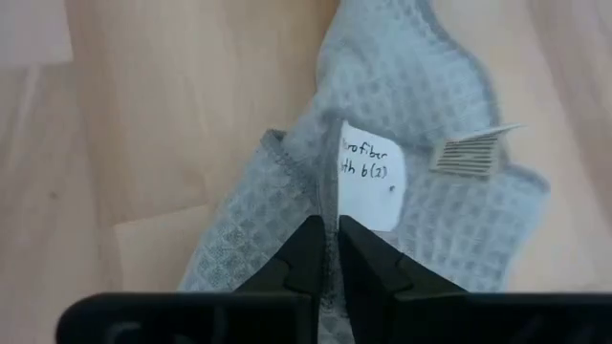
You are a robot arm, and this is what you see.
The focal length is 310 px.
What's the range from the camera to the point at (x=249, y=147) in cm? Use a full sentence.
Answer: The distance from the camera to the point at (x=249, y=147) comes out to 15 centimetres.
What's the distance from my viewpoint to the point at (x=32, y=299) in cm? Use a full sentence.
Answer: The camera depth at the point at (x=32, y=299) is 12 centimetres.
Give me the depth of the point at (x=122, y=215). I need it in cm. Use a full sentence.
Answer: The range from the camera to the point at (x=122, y=215) is 13 centimetres.
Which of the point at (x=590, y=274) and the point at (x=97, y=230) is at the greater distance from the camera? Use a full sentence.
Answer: As for the point at (x=590, y=274) and the point at (x=97, y=230), the farther away is the point at (x=590, y=274).
